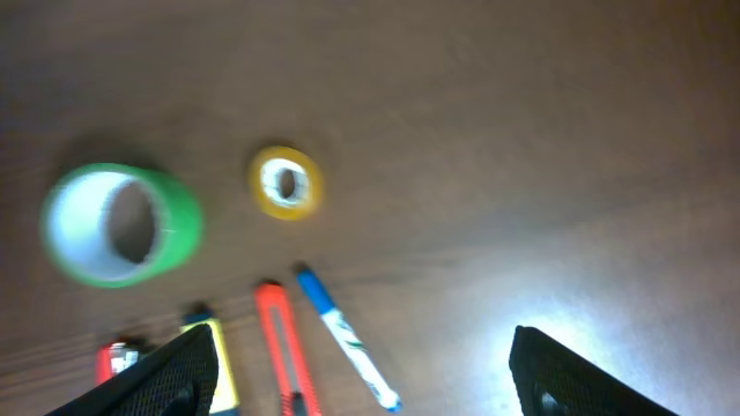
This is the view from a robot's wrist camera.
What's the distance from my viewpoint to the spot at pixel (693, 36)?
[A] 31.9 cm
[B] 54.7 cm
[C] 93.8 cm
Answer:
A
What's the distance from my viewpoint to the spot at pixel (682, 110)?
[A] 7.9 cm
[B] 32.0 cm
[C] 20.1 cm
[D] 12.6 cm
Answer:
B
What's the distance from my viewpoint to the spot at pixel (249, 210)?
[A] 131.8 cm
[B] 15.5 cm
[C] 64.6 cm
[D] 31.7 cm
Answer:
D
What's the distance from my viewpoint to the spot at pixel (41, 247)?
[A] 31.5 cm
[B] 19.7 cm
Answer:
A
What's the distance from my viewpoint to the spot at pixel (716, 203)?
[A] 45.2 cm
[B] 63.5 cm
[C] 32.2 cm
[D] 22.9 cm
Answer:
C
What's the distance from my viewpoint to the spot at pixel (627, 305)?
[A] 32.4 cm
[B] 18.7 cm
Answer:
A
